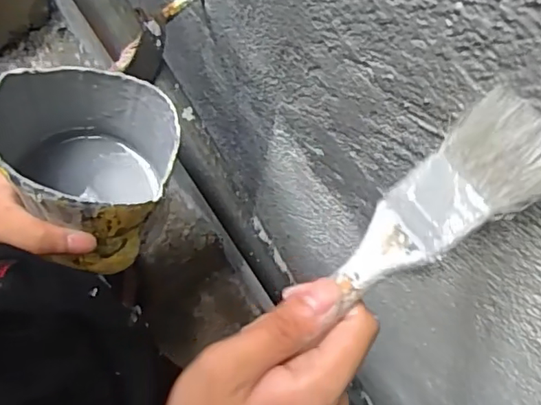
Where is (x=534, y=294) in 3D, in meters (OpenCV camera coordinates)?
(0.150, 0.052, 0.310)

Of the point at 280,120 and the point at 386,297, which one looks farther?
the point at 386,297

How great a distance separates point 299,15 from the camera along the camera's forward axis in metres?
0.325

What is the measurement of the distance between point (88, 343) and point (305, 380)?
370 millimetres

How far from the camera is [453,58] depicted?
0.240m

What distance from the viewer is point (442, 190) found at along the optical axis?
0.236m

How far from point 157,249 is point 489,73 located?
1048mm

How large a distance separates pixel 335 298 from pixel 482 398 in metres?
0.320

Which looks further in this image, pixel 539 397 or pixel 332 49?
pixel 539 397

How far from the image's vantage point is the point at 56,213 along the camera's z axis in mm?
281

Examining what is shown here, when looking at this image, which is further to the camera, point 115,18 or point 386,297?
point 386,297

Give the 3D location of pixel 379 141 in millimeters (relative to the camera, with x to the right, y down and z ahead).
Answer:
(69, -39, 345)

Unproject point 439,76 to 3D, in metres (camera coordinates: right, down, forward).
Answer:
(0.079, -0.059, 0.255)

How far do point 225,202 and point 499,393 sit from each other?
0.272 m

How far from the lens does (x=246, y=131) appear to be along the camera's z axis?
56.3 centimetres

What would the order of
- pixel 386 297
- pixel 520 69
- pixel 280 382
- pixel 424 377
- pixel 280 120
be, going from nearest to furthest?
1. pixel 520 69
2. pixel 280 382
3. pixel 280 120
4. pixel 386 297
5. pixel 424 377

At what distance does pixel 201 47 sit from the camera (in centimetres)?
50.8

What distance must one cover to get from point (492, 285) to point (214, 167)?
220 millimetres

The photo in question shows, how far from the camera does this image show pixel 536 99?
0.215m

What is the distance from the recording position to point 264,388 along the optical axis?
0.235 m

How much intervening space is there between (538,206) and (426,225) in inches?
2.43

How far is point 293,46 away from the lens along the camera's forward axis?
0.359 metres

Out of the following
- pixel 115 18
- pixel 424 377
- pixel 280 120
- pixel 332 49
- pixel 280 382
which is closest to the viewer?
pixel 280 382
